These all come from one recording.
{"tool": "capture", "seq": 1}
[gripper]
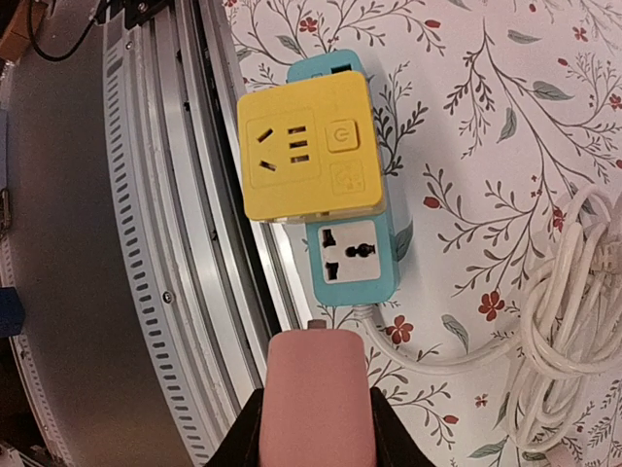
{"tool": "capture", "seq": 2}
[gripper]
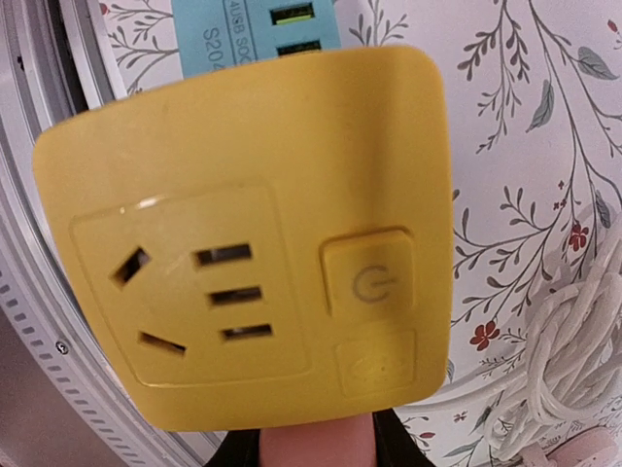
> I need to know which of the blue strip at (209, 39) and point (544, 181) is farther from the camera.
point (544, 181)
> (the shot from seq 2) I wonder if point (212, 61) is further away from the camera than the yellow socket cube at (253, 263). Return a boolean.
true
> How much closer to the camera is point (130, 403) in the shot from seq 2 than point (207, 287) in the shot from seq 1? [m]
0.077 m
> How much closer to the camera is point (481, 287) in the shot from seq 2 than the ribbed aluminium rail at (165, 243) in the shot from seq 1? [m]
0.122 m
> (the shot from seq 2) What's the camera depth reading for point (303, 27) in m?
0.083 m
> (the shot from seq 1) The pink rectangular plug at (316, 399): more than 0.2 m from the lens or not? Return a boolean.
false
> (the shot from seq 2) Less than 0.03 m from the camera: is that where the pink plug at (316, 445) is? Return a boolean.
false
